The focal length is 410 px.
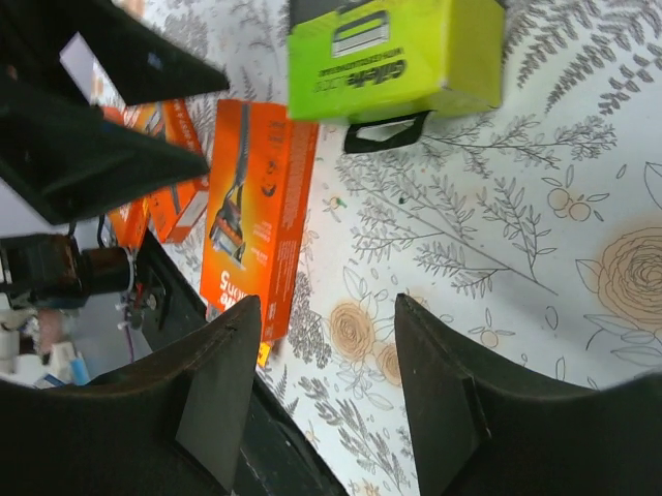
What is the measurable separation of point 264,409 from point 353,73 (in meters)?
0.30

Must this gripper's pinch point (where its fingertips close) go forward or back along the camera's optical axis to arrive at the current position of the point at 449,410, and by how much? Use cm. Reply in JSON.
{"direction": "back", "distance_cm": 6.9}

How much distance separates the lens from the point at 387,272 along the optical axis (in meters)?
0.25

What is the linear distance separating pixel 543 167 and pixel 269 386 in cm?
27.3

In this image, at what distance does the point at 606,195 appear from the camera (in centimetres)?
16.8

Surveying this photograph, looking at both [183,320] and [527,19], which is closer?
[527,19]

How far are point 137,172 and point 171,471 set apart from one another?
0.574ft

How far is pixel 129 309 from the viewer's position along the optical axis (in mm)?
580

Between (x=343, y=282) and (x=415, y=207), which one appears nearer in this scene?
(x=415, y=207)

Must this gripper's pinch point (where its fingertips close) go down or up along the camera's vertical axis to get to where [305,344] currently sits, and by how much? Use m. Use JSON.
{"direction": "down", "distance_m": 0.052}

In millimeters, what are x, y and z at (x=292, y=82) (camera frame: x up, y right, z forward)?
(92, -21, 219)

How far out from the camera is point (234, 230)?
32.8 centimetres

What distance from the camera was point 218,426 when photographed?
0.09 metres

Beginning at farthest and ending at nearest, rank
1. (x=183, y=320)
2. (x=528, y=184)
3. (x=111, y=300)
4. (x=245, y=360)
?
(x=111, y=300) → (x=183, y=320) → (x=528, y=184) → (x=245, y=360)

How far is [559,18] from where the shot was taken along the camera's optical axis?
0.17m

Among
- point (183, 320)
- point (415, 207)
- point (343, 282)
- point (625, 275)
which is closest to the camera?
point (625, 275)

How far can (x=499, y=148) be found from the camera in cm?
19.8

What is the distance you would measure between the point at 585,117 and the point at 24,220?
851 mm

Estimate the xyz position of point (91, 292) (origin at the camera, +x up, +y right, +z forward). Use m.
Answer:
(-0.050, -0.297, 0.499)

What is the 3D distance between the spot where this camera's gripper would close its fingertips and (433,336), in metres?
0.06

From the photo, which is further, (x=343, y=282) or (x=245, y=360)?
(x=343, y=282)

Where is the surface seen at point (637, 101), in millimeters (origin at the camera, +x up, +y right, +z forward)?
(60, 121, 158)

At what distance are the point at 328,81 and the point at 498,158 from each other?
93mm

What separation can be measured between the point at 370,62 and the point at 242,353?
0.465 feet

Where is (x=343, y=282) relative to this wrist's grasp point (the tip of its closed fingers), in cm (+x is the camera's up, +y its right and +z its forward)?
(-0.1, 1.0, 13.0)

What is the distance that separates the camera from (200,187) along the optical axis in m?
0.37

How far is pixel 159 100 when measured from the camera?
0.27m
